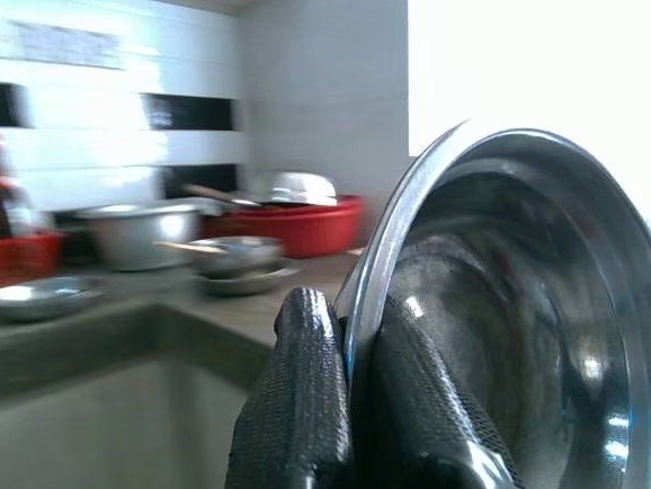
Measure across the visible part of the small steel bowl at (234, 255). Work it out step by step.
True size ≈ 13.8 cm
Endpoints: (193, 260), (283, 251)
Size in the image = √((283 - 193)² + (260 - 251)²) = 90 px
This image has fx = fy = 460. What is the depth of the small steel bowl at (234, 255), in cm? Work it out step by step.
Distance from the camera = focal length · true size / size in the image = 460 · 13.8 / 90 = 70.5 cm
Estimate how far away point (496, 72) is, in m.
0.88
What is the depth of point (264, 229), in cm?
92.9
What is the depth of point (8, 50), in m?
0.99
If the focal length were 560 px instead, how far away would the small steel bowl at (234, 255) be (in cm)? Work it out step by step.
Distance from the camera = focal length · true size / size in the image = 560 · 13.8 / 90 = 85.9 cm
